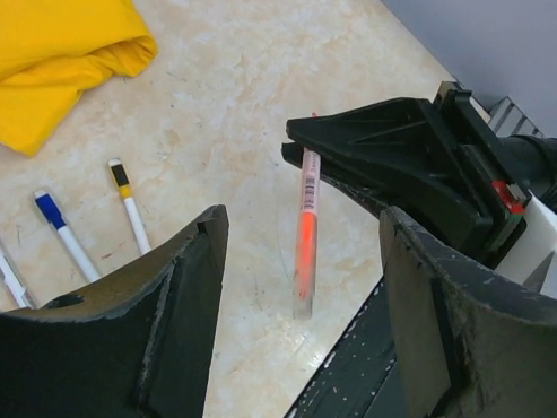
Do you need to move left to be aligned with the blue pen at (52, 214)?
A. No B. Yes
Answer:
B
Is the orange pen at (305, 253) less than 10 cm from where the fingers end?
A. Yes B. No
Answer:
A
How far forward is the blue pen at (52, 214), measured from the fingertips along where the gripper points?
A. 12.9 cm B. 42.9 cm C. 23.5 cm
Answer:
A
